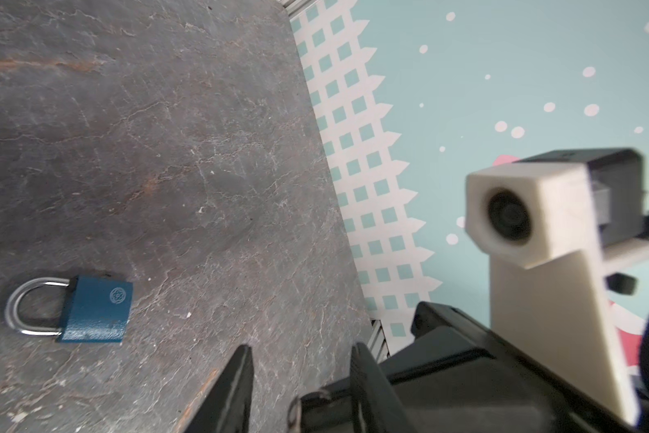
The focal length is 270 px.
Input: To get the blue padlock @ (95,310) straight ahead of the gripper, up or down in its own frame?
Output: down
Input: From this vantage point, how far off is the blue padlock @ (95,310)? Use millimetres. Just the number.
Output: 176
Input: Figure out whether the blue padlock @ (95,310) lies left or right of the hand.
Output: left
